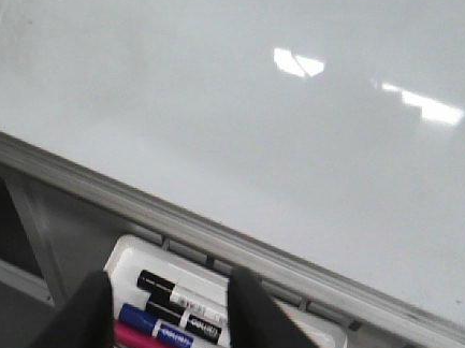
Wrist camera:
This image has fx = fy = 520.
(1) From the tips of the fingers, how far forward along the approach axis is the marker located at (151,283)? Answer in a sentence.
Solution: I'd say 27.9 centimeters.
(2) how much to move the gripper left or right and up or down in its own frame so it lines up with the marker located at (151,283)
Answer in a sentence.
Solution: The gripper should go 1.5 centimeters to the left and 17.7 centimeters down.
